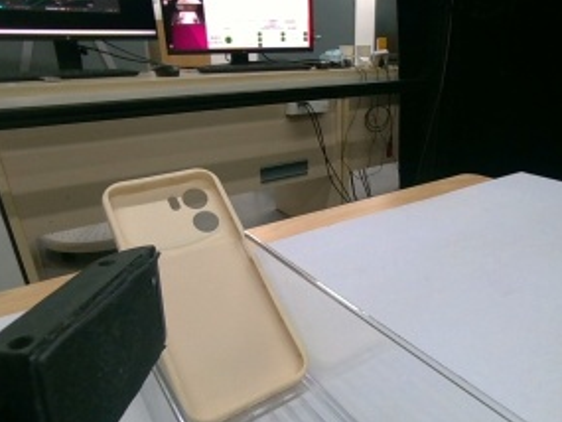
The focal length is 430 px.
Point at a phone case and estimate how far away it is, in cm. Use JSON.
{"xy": [202, 294], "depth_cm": 27.5}
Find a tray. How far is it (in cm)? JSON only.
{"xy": [375, 391], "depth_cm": 26.8}
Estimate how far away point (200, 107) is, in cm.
108.9
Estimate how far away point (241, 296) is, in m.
0.283
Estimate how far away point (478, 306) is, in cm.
35.2
